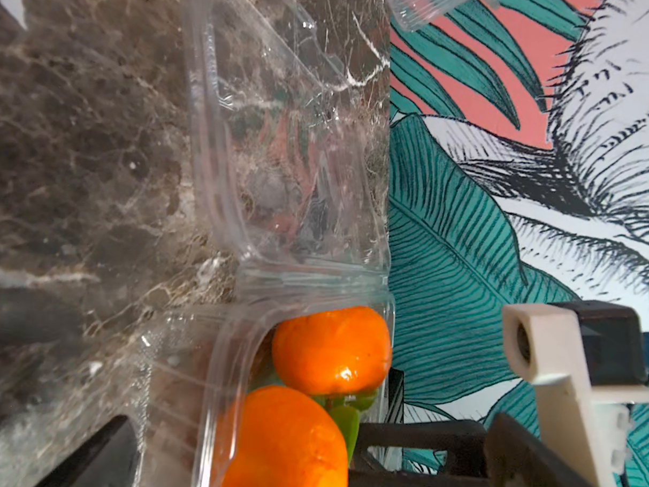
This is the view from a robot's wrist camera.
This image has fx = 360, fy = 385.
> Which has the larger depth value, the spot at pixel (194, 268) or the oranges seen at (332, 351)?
The oranges seen at (332, 351).
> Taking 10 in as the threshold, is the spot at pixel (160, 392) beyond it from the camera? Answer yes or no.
No.
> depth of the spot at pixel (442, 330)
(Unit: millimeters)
531 mm.
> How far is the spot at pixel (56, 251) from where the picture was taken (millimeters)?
99 mm.
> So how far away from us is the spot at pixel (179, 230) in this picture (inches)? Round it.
6 in.
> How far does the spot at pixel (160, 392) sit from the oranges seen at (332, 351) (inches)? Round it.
3 in.
